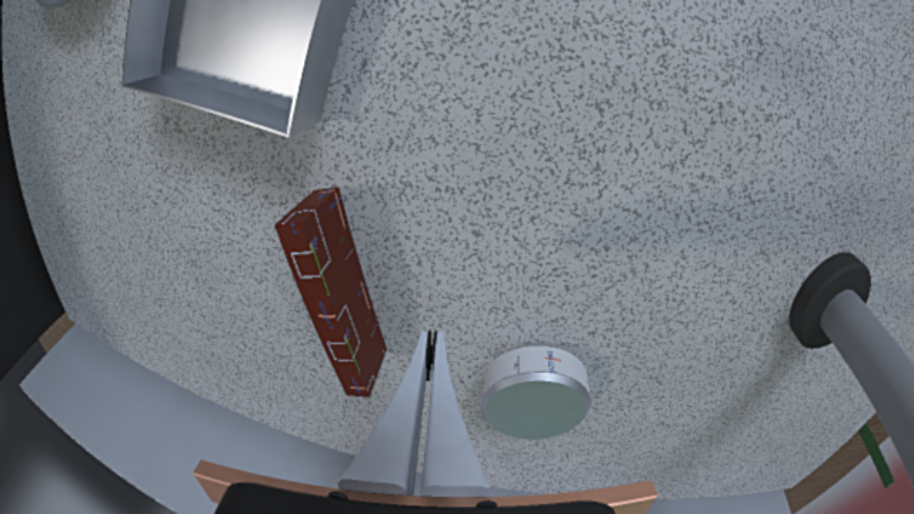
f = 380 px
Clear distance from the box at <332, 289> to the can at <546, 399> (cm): 7.9
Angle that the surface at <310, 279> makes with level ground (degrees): 1
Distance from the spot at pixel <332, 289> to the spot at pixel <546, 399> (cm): 16.5
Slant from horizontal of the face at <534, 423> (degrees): 0
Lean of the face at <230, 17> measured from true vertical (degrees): 90
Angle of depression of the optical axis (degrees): 58
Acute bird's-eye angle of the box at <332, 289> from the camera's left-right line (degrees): 83
